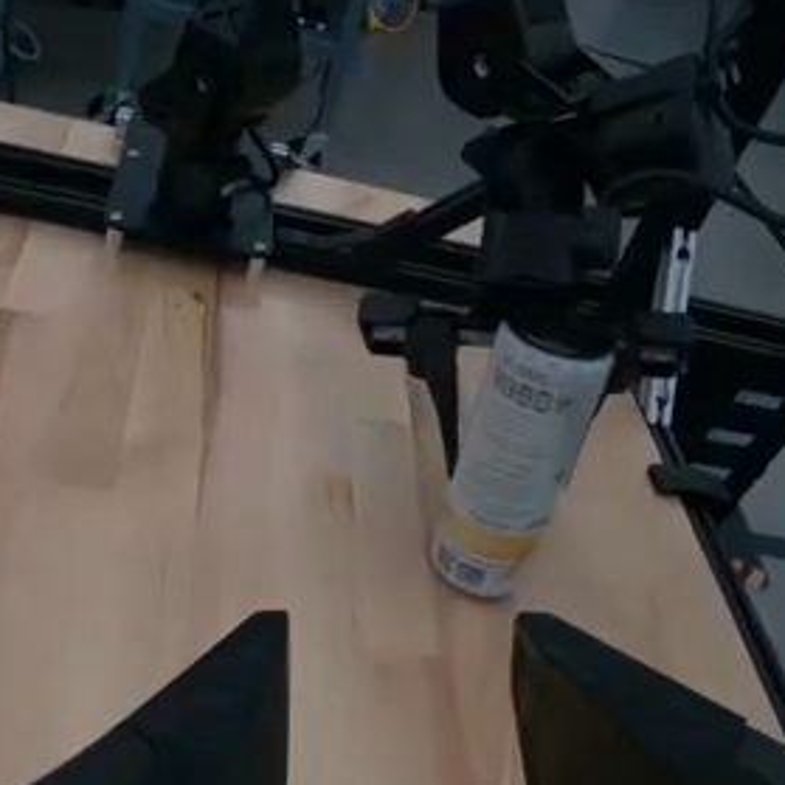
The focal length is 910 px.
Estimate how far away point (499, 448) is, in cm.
47.0
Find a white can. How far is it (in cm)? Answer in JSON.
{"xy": [538, 398], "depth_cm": 45.4}
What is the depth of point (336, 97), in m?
3.270
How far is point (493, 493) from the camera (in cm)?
48.1
